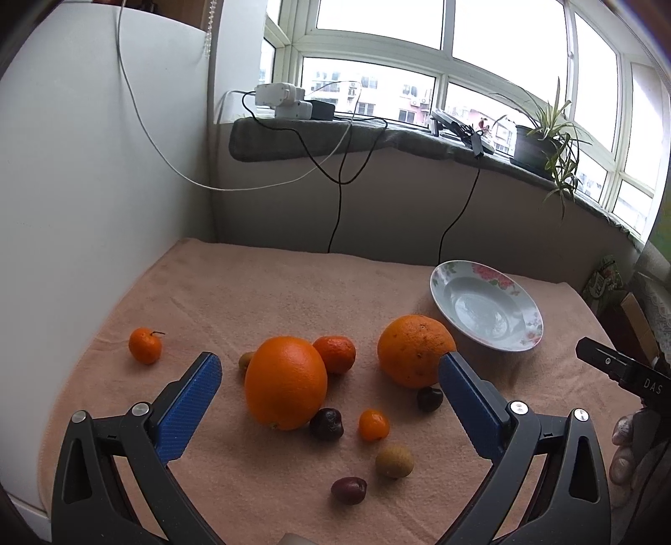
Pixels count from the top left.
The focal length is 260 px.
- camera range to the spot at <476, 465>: 15.1 cm
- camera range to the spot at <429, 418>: 19.5 cm
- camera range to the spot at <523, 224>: 48.5 cm
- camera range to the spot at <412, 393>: 21.6 cm
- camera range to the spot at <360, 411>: 20.2 cm
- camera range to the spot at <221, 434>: 16.7 cm
